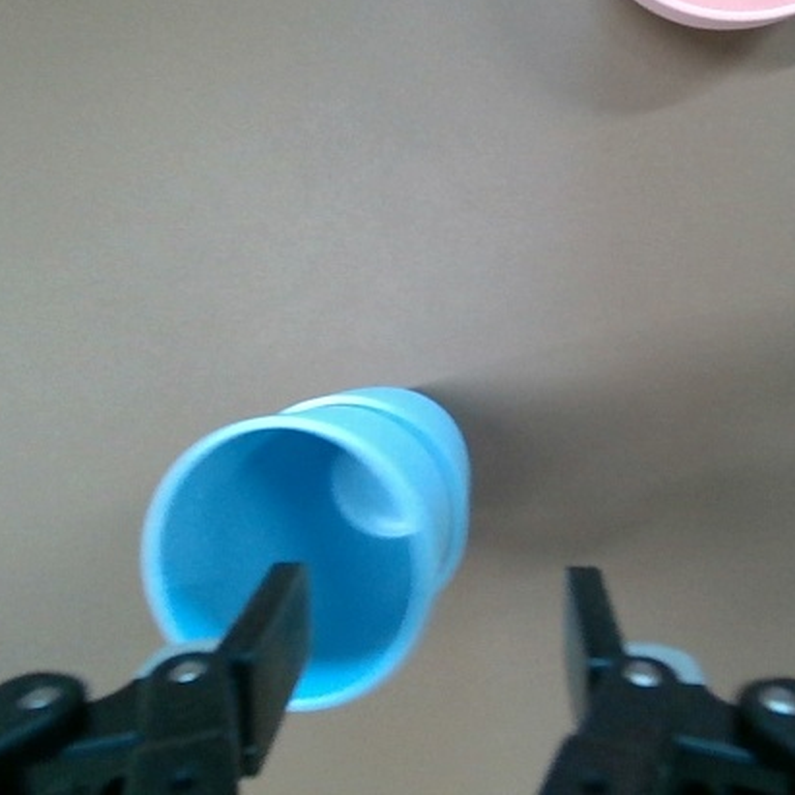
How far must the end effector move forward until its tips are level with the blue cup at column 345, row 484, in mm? 137 mm
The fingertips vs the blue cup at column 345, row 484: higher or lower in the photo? lower
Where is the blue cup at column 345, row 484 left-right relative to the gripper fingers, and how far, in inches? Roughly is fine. 2 in to the left
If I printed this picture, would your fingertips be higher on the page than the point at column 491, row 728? yes
